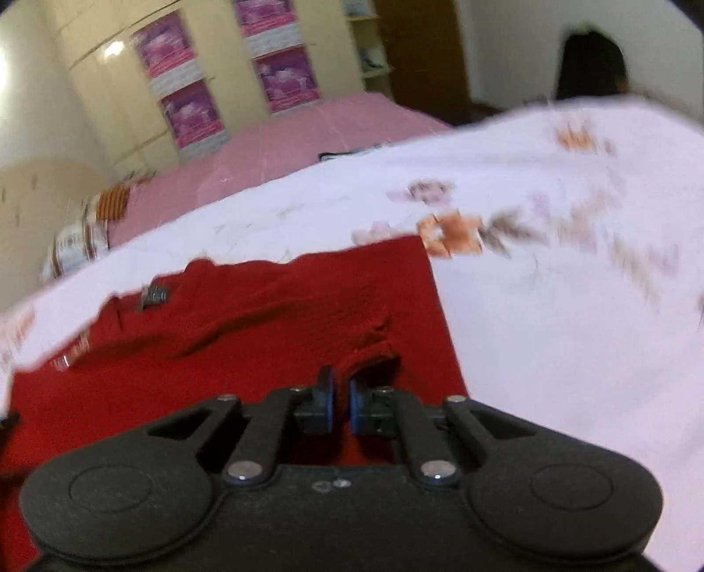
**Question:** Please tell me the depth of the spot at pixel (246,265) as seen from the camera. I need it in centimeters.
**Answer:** 23.8

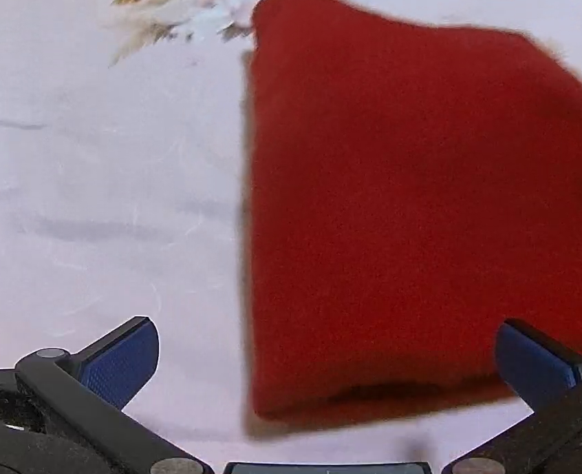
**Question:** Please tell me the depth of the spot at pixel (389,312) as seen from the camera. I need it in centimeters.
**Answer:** 19.2

